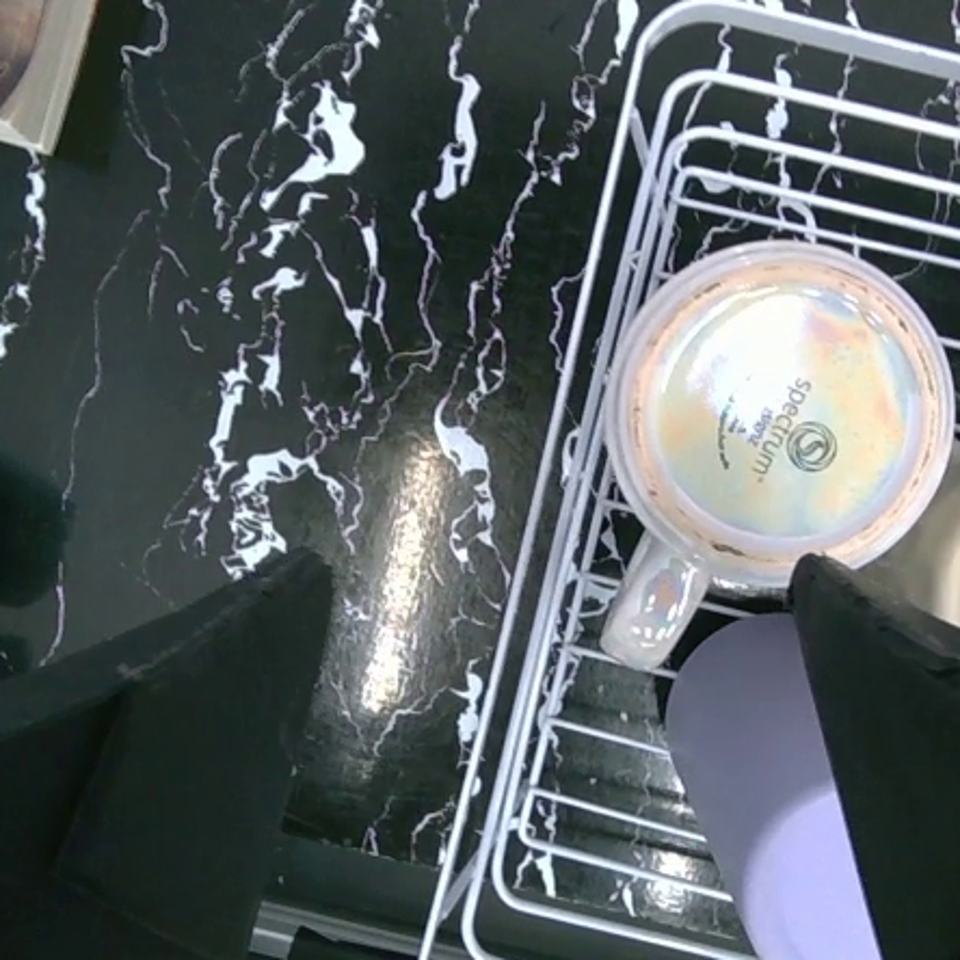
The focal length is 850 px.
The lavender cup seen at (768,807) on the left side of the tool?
no

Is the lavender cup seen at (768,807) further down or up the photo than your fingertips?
down

